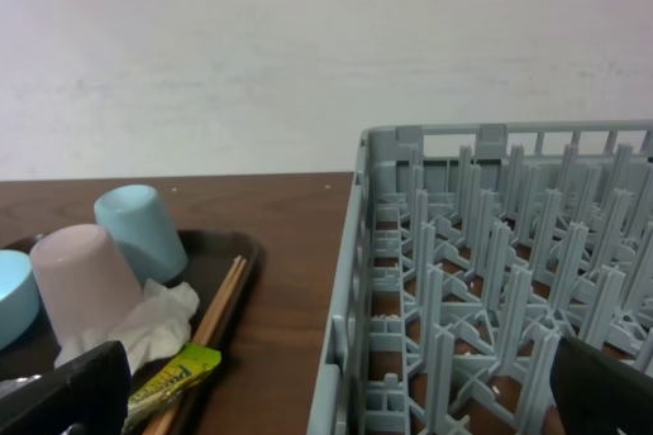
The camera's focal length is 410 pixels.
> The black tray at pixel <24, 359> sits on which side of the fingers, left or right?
left
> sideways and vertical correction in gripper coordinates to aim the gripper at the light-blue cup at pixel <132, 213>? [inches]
left by 7.5 inches, down by 2.8 inches
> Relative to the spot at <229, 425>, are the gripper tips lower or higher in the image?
higher
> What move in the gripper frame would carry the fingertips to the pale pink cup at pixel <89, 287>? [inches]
left by 7.7 inches, down by 4.0 inches, forward by 7.5 inches
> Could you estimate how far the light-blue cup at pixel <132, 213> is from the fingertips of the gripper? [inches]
roughly 13.1 inches
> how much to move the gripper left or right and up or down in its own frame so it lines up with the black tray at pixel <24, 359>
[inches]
left by 10.1 inches, down by 6.4 inches
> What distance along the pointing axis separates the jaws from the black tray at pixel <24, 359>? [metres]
roughly 0.178 metres
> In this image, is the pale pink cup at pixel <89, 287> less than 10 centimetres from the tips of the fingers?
nope
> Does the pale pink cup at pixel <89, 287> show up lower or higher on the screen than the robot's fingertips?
higher
